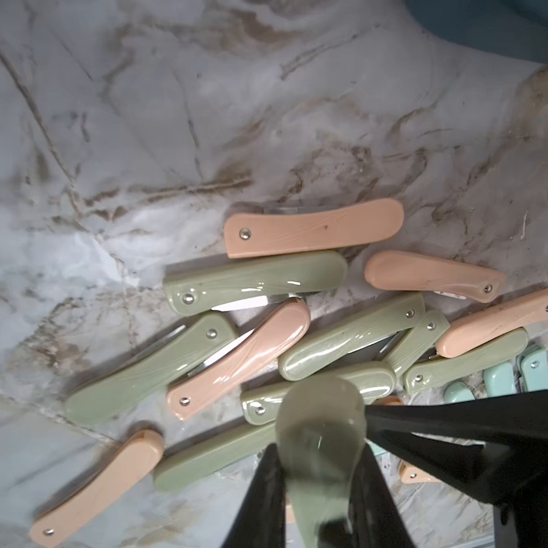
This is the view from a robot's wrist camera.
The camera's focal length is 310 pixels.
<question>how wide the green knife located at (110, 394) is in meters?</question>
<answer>The width of the green knife located at (110, 394) is 0.021 m.</answer>
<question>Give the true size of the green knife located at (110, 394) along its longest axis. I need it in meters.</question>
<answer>In real life, the green knife located at (110, 394) is about 0.099 m long.</answer>
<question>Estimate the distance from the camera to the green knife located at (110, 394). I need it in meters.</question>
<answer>The green knife located at (110, 394) is at a depth of 0.166 m.</answer>
